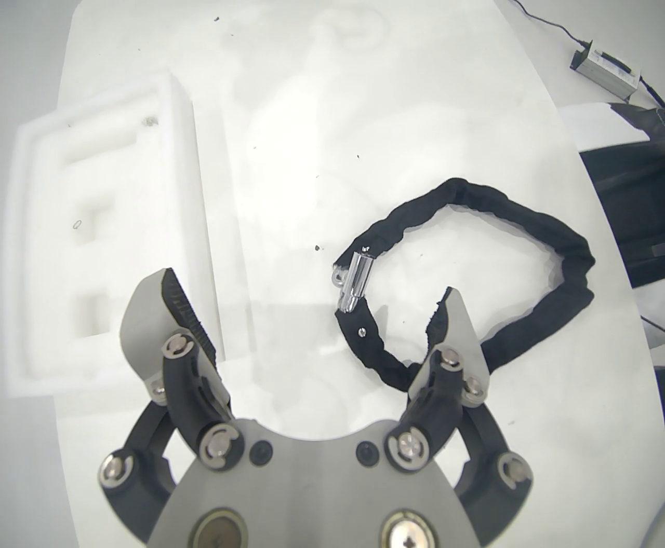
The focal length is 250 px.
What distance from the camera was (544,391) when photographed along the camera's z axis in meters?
0.203

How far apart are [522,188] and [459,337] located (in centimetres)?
23.2

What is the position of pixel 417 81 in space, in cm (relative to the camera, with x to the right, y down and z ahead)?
(11.0, -21.9, 26.5)

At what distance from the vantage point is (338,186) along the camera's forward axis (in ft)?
0.825

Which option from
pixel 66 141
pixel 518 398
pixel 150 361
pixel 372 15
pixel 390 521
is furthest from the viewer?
pixel 372 15

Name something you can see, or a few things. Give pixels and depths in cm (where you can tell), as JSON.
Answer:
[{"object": "chain lock", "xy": [520, 218]}, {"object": "foam tray", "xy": [183, 155], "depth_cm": 24.6}]

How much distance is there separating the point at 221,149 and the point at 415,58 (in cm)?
24.5

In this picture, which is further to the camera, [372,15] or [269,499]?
[372,15]

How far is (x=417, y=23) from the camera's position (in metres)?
0.279

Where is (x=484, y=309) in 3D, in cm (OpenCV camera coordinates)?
(14.9, 2.8, 21.9)

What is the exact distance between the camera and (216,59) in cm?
29.3

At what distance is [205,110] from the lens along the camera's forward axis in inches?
11.09

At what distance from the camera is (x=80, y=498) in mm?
211

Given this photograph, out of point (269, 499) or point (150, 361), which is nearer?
point (269, 499)

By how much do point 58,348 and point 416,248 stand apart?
0.342 m

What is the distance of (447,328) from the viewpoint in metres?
0.099

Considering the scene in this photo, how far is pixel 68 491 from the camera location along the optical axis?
0.697 ft

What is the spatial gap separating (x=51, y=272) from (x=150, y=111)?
0.624ft
